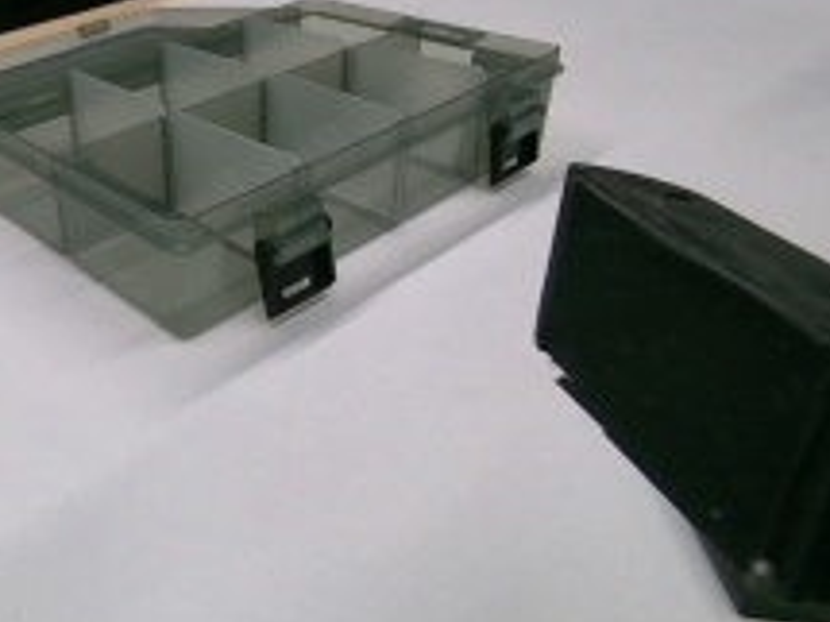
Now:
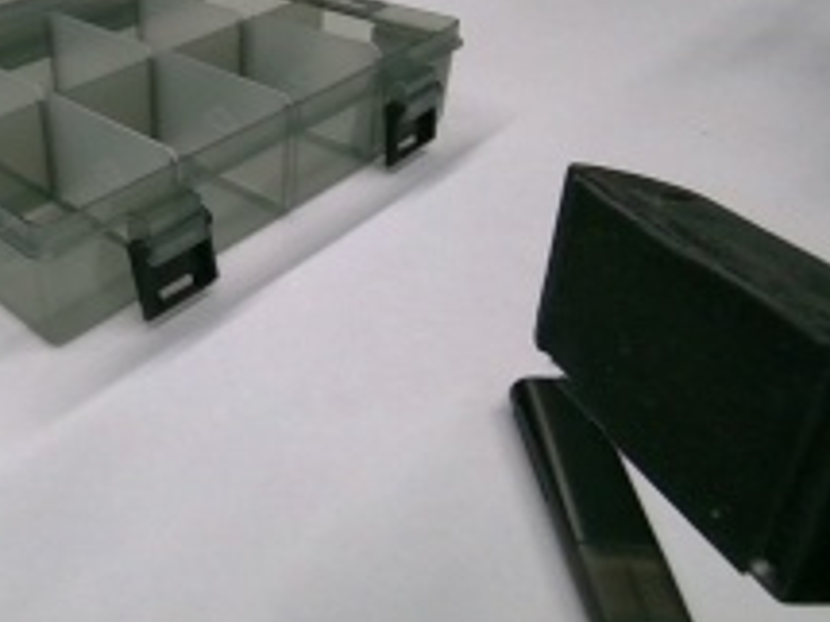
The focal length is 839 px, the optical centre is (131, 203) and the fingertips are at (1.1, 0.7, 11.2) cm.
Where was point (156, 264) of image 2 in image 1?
[281, 263]
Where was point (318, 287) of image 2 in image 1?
[431, 293]
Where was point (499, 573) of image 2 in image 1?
[632, 552]
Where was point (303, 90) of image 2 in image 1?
[412, 108]
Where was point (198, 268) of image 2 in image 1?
[316, 271]
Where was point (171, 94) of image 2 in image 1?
[281, 114]
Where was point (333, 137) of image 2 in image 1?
[435, 158]
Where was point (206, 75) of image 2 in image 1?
[318, 94]
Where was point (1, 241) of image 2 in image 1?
[140, 239]
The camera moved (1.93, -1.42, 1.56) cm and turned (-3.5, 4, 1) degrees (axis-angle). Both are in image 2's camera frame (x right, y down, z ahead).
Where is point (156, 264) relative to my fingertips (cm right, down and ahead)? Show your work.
Same point in image 1: (281, 263)
Lens distortion: small
With the camera's turn undone = (281, 263) rotated by (3.5, -4, -1) degrees = (221, 209)
Parallax in x = 221 − 156 = 65 px
Pixels from centre = 221 − 131 = 90 px
Depth = (focal length × move right − pixels from centre × move ahead) ÷ parallax = (839 × 1.93 − 90 × 1.56) ÷ 65 = (1619.27 − 140.4) ÷ 65 = 1478.87 ÷ 65 = 22.8 cm
Right of the camera = (x − centre x) × depth ÷ focal length = (156 − 131) × 22.8 ÷ 839 = 0.7 cm
Down from the camera = (y − centre y) × depth ÷ focal length = (264 − 203) × 22.8 ÷ 839 = 1.7 cm
From the fingertips = (right, down, depth) − fingertips = (0.7, 1.7, 22.8) − (1.1, 0.7, 11.2) = (-0.4, 1.0, 11.6) cm
If I closed now, would that point be between the fingertips? no
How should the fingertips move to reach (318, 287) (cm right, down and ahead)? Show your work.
Same point in image 1: (431, 293)
Lens distortion: small
With the camera's turn undone = (431, 293) rotated by (3.5, -4, -1) degrees = (366, 235)
Parallax in y = 235 − 287 = -52 px
Pixels from centre = 235 − 203 = 32 px
Depth = (focal length × move down − pixels from centre × move ahead) ÷ parallax = (839 × (-1.42) − 32 × 1.56) ÷ (-52) = (-1191.38 − 49.92) ÷ (-52) = -1241.3 ÷ (-52) = 23.9 cm
Right of the camera = (x − centre x) × depth ÷ focal length = (318 − 131) × 23.9 ÷ 839 = 5.3 cm
Down from the camera = (y − centre y) × depth ÷ focal length = (287 − 203) × 23.9 ÷ 839 = 2.4 cm
From the fingertips = (right, down, depth) − fingertips = (5.3, 2.4, 23.9) − (1.1, 0.7, 11.2) = (4.2, 1.7, 12.7) cm
If I closed now, would that point be between the fingertips? no
